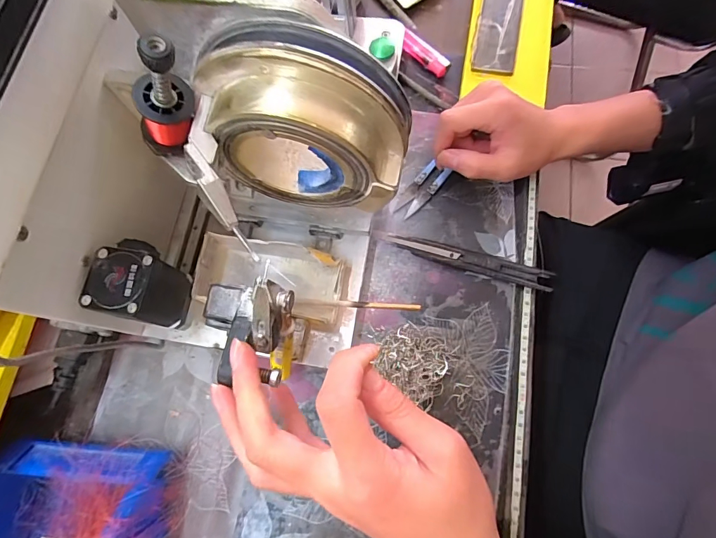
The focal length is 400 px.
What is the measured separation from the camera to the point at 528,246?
363 millimetres

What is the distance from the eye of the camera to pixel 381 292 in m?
0.357

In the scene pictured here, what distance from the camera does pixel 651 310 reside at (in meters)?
0.417

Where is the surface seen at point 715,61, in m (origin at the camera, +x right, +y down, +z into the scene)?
(0.302, -0.175, 0.339)

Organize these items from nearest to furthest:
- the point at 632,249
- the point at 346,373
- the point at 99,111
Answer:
the point at 346,373, the point at 99,111, the point at 632,249

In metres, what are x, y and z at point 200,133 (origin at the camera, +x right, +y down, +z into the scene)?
(-0.080, -0.069, 0.203)

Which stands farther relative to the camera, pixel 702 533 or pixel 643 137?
pixel 643 137

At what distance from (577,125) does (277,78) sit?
275 millimetres

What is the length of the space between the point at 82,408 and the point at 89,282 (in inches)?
6.11

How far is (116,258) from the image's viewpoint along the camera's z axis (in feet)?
0.846

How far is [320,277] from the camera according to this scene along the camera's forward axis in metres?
0.337

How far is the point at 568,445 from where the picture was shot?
411 mm

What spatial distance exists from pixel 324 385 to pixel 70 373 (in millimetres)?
236

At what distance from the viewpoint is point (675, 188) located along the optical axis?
1.244ft

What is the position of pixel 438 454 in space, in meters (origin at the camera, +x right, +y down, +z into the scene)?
(0.039, 0.090, 0.194)

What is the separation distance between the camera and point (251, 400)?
194 mm

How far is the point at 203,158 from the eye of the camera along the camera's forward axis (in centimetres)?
20.2

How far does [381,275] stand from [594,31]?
119.1 centimetres

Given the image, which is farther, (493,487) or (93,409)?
(93,409)

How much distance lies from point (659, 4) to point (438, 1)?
0.556m

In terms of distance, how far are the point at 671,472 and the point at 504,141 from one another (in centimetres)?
29.1

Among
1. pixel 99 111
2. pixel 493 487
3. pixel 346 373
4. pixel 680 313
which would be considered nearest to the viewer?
pixel 346 373

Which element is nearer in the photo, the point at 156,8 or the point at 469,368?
the point at 156,8
